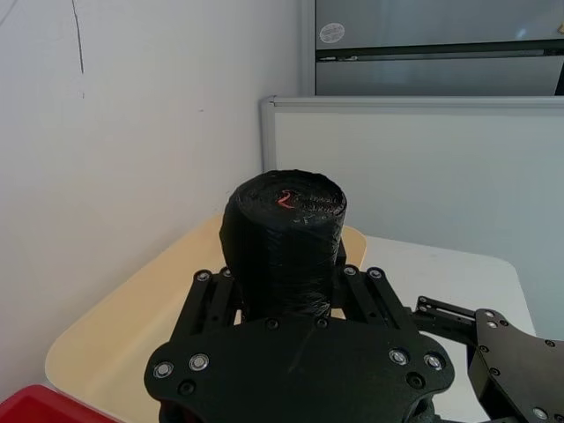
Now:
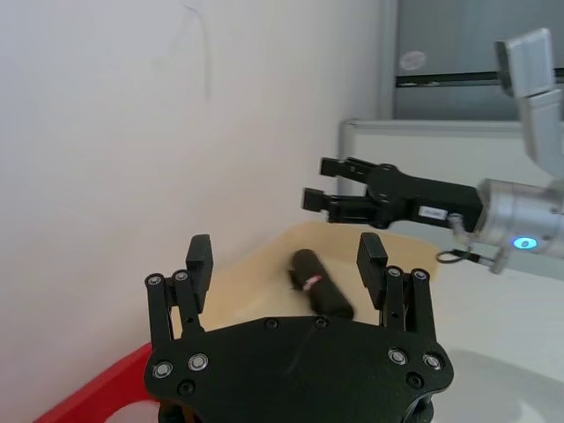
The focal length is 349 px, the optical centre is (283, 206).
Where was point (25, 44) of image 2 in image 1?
out of view
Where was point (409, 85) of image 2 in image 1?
[329, 60]
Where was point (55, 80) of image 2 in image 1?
out of view
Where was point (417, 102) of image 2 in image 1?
[339, 77]
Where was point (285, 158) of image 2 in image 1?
[201, 141]
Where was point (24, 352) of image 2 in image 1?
out of view
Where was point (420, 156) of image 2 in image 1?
[343, 133]
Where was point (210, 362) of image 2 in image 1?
on the gripper
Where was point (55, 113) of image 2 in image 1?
out of view
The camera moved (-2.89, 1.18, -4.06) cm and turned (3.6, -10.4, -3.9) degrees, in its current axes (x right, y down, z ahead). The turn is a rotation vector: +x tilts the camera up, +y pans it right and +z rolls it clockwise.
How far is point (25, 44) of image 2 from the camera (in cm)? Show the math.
In image 1: out of view, so can't triangulate
Depth by eye ≈ 28.0 cm
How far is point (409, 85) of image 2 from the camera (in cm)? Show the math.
In image 1: (329, 60)
Lens distortion: small
With the camera's turn undone = (329, 60) rotated by (-3.6, 10.4, 3.9) degrees = (403, 85)
Shift in x = 403 - 409 = -6 px, too small to triangulate
Depth by eye ≈ 102.5 cm
